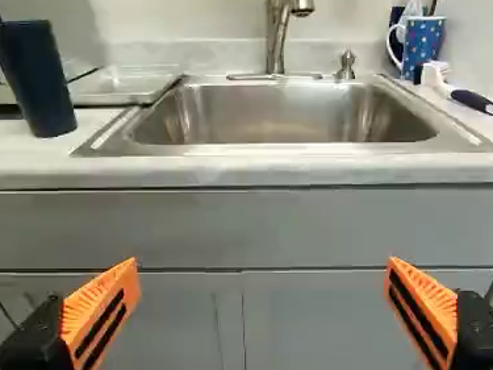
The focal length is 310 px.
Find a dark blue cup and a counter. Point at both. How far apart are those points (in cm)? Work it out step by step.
Dark blue cup: at (38, 79), depth ≈ 48.0 cm
Counter: at (352, 171), depth ≈ 44.8 cm
Difference in the image plane ≈ 49.6 cm
Depth difference = 48.0 - 44.8 = 3.2 cm
Distance = √(difference in the image plane² + depth difference²) = √(49.6² + 3.2²) = 49.7 cm
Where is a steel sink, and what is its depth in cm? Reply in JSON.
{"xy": [275, 116], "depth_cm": 86.7}
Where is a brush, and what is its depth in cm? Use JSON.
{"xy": [472, 100], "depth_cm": 61.5}
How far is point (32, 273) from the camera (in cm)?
53.7
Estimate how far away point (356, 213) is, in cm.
47.9
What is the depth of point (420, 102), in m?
0.66
